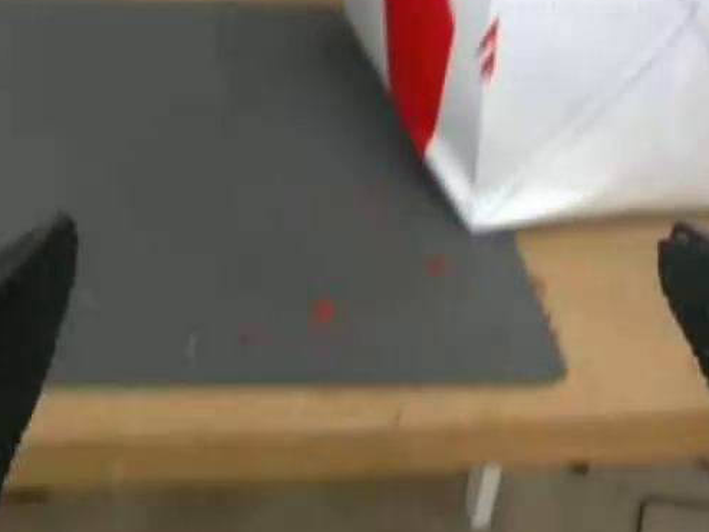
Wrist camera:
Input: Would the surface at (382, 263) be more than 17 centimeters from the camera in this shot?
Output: Yes
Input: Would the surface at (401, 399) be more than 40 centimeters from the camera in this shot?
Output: No
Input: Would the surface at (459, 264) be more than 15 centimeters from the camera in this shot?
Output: Yes
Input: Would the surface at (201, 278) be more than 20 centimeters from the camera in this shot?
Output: Yes
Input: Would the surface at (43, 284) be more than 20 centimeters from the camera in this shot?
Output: No
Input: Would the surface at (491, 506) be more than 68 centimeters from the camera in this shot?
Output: Yes
